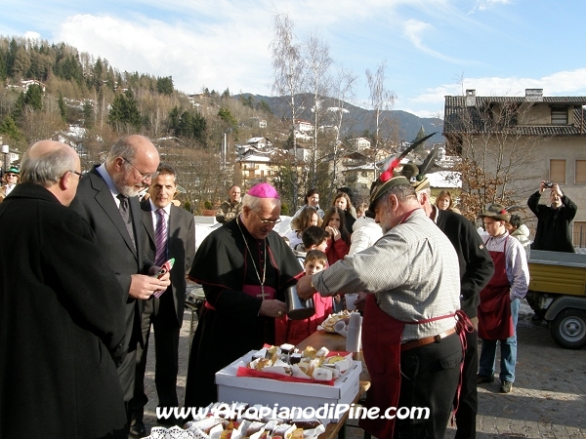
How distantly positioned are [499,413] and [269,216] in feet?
10.6

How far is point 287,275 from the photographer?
3.71 m

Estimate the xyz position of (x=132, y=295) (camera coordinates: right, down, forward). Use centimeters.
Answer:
(-85, 40, 286)

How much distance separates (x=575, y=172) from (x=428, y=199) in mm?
29973

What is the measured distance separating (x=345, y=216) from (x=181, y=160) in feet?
85.0

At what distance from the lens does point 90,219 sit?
10.4 feet

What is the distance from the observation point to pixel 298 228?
7188mm

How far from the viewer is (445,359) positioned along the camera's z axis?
8.98 ft

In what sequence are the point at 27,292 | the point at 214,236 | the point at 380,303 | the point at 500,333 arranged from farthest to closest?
1. the point at 500,333
2. the point at 214,236
3. the point at 380,303
4. the point at 27,292

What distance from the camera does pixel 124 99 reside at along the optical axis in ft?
251

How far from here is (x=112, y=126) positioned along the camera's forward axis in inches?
2790

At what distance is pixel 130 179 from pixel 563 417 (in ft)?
14.4

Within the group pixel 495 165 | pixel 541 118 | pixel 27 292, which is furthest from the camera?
pixel 541 118

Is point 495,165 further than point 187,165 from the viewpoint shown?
No

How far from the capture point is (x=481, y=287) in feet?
13.5

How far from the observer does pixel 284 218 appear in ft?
41.9

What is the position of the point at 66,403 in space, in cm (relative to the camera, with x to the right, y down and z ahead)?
(-91, 74, 219)

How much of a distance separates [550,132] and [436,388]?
2954cm

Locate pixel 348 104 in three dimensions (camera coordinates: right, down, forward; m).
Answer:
(2.96, -6.16, 29.06)

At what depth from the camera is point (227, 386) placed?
2.46 m

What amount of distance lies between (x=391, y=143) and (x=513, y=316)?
26783 mm

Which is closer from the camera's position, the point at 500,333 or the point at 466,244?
the point at 466,244

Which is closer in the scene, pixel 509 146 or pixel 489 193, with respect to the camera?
pixel 489 193
